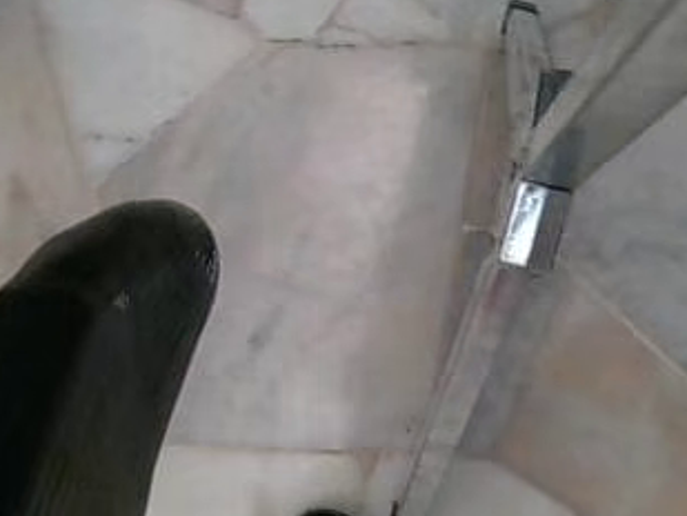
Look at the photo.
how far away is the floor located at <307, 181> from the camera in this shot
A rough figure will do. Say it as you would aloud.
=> seventy centimetres
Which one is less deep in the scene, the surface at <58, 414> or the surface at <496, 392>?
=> the surface at <58, 414>
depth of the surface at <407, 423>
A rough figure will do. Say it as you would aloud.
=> sixty-eight centimetres
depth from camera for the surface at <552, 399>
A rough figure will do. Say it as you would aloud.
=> sixty-eight centimetres
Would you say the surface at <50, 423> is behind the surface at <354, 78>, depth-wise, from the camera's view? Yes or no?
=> no
